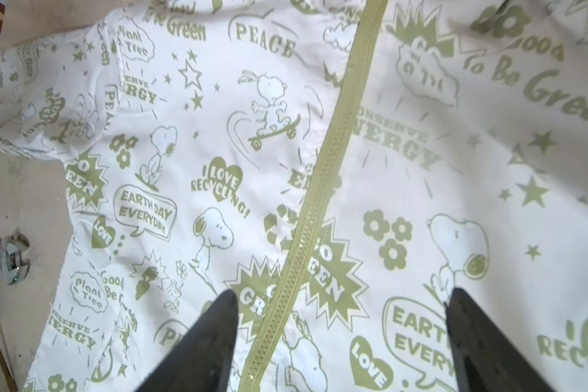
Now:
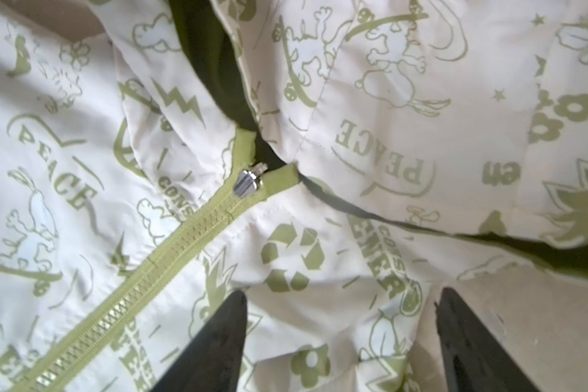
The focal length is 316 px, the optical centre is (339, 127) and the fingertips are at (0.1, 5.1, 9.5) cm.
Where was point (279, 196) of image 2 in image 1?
out of view
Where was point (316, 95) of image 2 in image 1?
out of view
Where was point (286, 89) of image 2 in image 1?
out of view
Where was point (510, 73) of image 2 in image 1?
out of view
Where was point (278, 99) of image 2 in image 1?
out of view
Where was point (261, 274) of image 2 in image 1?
out of view
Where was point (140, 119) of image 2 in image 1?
out of view
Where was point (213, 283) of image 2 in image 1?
[401, 29]
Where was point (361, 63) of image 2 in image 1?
out of view
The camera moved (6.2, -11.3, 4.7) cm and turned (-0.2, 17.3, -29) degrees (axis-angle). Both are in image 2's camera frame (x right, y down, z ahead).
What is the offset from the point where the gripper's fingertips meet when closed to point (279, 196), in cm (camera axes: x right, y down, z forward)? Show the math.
In image 1: out of view, so can't triangulate
Depth by eye ≈ 15.2 cm
Right of the camera ≈ -2.9 cm
Down from the camera ≈ 3.1 cm
From the fingertips = (right, down, depth) − fingertips = (-2.9, 3.1, 15.2) − (0.1, 5.1, 9.5) = (-3.0, -2.0, 5.7) cm
Is that point where the fingertips would close? no
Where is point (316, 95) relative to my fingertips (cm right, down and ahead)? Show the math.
In image 1: out of view, so can't triangulate
Depth by eye ≈ 15.5 cm
Right of the camera = (x − centre x) × depth / focal length = (316 − 339) × 15.5 / 316 = -1.1 cm
Down from the camera = (y − centre y) × depth / focal length = (95 − 127) × 15.5 / 316 = -1.6 cm
From the fingertips = (right, down, depth) − fingertips = (-1.1, -1.6, 15.5) − (0.1, 5.1, 9.5) = (-1.2, -6.7, 6.0) cm
Is that point where the fingertips would close? no
